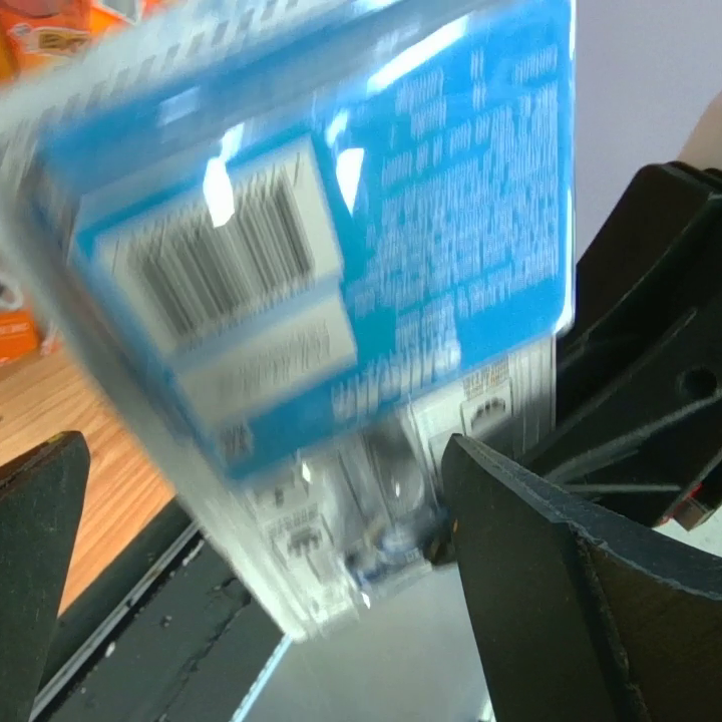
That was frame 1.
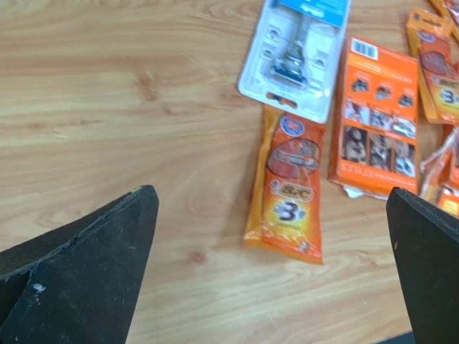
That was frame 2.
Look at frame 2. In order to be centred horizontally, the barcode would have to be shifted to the left.
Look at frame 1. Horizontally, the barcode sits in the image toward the left.
